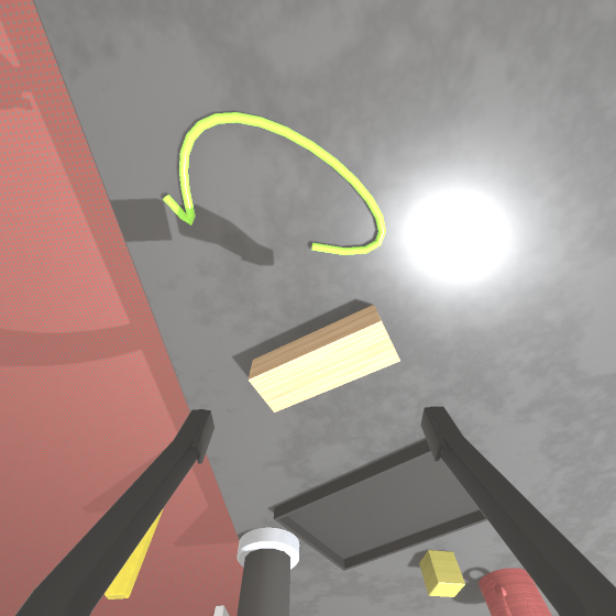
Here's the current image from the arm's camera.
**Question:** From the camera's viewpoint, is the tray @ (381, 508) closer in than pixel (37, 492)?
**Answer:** Yes

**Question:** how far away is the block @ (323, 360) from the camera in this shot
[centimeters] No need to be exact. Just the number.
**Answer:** 26

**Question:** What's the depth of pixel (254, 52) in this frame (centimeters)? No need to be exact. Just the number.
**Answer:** 19

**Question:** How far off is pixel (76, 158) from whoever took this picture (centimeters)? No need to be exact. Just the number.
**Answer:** 104

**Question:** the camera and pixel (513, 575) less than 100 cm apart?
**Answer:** Yes

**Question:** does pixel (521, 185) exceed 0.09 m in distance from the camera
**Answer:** Yes

